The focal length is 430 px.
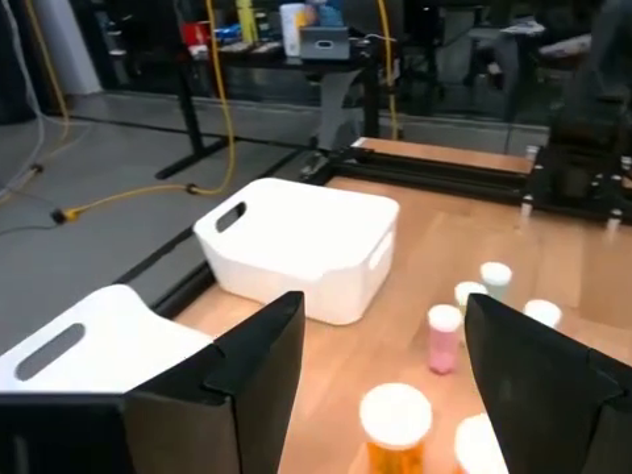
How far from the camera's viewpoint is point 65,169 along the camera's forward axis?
130.15 inches

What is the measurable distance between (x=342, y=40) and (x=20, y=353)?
6.199ft

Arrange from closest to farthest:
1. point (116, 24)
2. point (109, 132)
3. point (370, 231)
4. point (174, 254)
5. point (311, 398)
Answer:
point (311, 398)
point (370, 231)
point (174, 254)
point (116, 24)
point (109, 132)

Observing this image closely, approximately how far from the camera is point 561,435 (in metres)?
0.061

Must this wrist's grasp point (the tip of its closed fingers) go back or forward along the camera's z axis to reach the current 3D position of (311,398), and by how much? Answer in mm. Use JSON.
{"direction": "forward", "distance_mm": 262}

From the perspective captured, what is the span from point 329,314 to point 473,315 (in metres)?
0.342

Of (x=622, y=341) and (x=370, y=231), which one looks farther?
(x=370, y=231)

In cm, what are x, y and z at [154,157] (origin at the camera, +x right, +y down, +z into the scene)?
(-122.9, -61.0, 336.6)

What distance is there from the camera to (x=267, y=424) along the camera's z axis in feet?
0.258

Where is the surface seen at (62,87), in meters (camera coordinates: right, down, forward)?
(-2.837, -1.679, 4.991)

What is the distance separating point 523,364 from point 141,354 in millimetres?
379

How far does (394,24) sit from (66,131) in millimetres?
3346

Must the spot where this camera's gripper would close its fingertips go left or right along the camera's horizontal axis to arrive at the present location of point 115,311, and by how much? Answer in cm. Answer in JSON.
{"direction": "left", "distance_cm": 19.5}

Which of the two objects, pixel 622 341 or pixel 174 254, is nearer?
pixel 622 341

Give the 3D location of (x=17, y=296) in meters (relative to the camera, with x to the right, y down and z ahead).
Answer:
(-1.324, 0.268, 1.982)

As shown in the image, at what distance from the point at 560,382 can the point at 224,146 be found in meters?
3.498

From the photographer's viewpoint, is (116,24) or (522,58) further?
(116,24)

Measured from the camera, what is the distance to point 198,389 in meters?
0.062

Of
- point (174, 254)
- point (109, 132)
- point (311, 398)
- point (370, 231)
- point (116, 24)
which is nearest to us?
point (311, 398)

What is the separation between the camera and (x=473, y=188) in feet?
2.039

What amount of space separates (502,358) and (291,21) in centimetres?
228.0

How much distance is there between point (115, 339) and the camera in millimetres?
389

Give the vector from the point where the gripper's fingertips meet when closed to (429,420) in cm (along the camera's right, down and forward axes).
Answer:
(5.5, 9.8, 15.9)

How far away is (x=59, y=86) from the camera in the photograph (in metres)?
4.917

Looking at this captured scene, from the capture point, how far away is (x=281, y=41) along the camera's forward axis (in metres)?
2.274

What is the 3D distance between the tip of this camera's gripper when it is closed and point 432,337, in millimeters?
267

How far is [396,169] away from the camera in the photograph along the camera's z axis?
2.312ft
